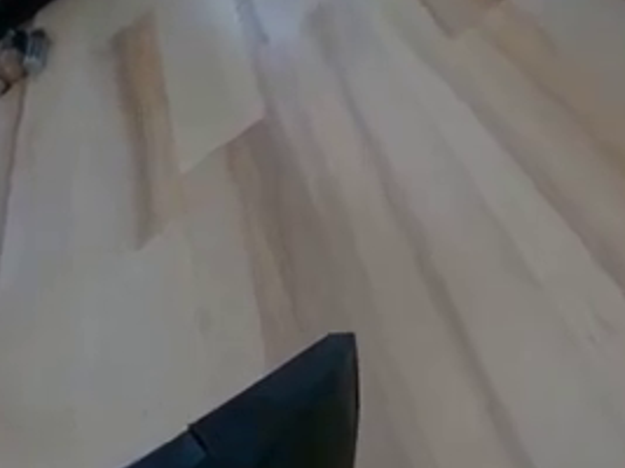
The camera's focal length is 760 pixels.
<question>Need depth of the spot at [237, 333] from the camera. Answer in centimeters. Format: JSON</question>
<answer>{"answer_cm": 22.8}</answer>
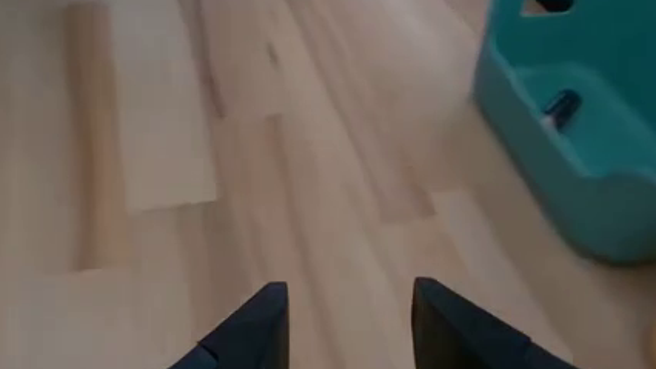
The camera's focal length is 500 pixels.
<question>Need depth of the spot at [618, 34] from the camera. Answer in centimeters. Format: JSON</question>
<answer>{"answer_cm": 29.5}</answer>
